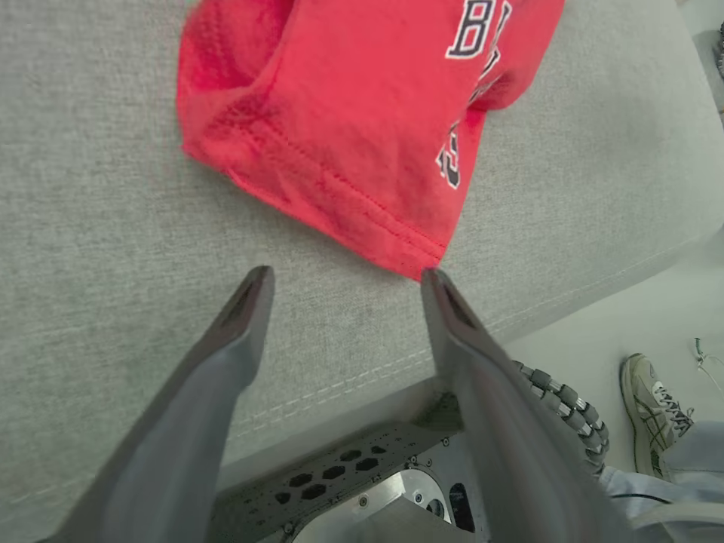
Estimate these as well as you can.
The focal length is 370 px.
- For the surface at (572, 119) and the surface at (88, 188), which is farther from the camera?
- the surface at (572, 119)
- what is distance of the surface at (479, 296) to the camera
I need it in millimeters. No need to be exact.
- 191 millimetres
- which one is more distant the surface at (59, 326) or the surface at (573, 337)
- the surface at (573, 337)
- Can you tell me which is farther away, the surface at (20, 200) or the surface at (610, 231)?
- the surface at (610, 231)
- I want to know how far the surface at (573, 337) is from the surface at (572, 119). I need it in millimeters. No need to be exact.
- 822 millimetres
